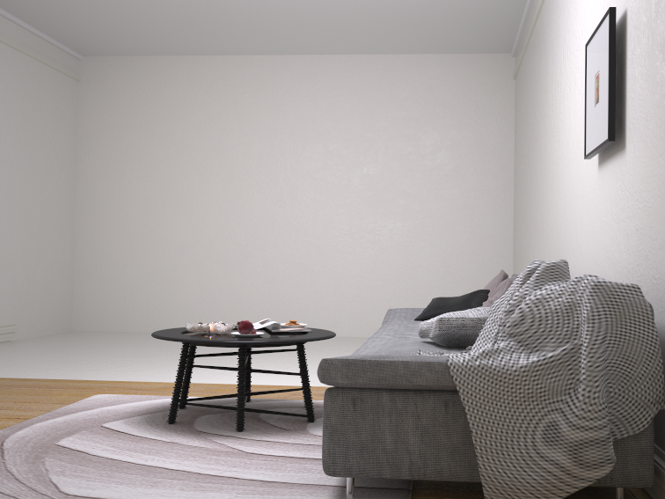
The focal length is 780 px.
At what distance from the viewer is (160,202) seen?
9.18 metres

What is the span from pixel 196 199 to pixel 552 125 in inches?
190

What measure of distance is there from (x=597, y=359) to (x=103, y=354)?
17.8ft

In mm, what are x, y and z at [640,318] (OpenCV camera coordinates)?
(979, 218, 2419)

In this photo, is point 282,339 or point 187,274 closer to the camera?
point 282,339

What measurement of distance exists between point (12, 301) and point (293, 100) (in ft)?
12.0

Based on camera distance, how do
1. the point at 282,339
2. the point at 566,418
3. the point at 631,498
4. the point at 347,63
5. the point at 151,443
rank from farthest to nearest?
the point at 347,63 → the point at 282,339 → the point at 151,443 → the point at 631,498 → the point at 566,418

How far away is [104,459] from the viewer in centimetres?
317

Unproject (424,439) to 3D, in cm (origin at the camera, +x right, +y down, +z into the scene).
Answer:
(30, 62, 253)

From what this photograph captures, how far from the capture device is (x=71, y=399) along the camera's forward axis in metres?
4.63

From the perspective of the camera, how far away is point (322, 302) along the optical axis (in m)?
8.88

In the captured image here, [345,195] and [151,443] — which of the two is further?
[345,195]

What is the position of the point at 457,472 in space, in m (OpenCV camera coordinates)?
(0.41, 0.72, 2.51)

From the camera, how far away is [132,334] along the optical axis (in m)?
8.84

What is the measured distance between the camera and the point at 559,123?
5170 millimetres

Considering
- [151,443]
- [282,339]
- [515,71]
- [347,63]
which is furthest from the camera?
[347,63]

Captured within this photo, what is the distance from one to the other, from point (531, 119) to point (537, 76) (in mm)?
479

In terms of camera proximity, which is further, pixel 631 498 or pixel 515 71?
pixel 515 71

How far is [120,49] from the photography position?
9.00 meters

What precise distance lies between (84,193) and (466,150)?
4.46 metres

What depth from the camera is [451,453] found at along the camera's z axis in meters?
2.51

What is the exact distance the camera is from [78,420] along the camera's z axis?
13.0 ft

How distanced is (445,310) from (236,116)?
16.6 ft
